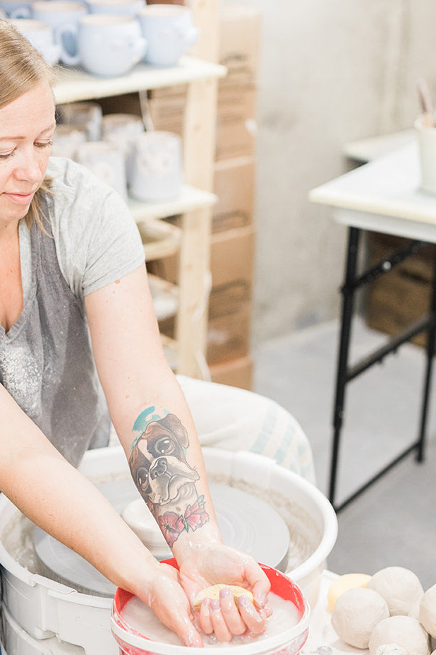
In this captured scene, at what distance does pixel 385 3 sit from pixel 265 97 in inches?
23.0

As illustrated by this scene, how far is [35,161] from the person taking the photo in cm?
155

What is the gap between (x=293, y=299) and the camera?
3878mm

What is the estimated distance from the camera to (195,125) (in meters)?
2.73

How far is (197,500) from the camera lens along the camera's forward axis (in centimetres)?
154

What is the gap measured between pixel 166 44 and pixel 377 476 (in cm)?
114

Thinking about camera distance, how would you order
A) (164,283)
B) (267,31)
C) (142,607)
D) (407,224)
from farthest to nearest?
1. (267,31)
2. (164,283)
3. (407,224)
4. (142,607)

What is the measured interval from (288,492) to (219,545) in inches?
11.1

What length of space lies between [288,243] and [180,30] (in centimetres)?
134

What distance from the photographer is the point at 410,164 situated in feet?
9.02

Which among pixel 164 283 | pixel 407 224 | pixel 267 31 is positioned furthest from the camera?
pixel 267 31

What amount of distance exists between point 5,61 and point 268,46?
211 cm

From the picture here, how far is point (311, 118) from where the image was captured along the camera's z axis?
12.2 ft

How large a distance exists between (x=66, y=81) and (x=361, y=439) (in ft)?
4.24

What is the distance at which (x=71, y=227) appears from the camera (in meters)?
1.71

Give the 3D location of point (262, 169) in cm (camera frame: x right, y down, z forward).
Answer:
(14, -48, 362)

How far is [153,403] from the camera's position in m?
1.65

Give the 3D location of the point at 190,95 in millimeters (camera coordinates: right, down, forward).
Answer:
(-62, -529, 2693)

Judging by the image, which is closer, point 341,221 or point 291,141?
point 341,221

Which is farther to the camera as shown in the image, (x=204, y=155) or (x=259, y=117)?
(x=259, y=117)

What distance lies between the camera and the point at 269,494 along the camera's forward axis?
5.84 feet

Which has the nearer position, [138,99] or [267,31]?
[138,99]

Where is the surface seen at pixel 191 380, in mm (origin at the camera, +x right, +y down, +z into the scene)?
(-44, 87, 1978)
